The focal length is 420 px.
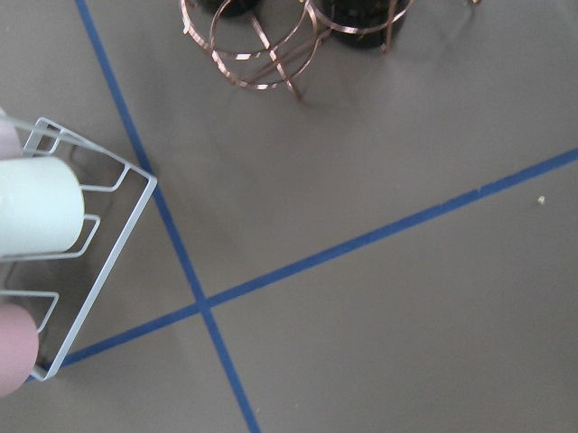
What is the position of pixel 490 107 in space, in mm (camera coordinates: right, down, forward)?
(171, -95, 357)

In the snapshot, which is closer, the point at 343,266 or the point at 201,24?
the point at 343,266

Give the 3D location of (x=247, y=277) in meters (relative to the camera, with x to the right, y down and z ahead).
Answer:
(-0.038, 0.054, 0.384)

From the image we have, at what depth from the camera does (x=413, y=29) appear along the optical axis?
14.54 inches

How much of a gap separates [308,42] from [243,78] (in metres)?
0.067

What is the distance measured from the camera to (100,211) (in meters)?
0.408

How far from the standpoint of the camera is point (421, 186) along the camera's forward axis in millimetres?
364

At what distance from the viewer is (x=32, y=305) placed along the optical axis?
0.414m

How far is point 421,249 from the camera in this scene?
0.362 metres

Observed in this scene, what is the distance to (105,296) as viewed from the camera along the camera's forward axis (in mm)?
404

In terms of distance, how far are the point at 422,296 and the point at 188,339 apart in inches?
8.46

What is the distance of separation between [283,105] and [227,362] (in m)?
0.240

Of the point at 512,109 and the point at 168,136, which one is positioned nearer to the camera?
the point at 512,109

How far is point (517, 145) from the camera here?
353 millimetres

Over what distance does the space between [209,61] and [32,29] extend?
0.196 metres

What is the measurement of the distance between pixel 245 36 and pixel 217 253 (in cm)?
20.4

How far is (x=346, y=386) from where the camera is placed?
368mm

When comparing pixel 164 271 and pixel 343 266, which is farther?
pixel 164 271

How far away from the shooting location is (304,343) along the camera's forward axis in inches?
14.74

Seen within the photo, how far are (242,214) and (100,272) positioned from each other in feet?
0.490

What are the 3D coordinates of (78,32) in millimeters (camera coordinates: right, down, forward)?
(-211, -186, 418)
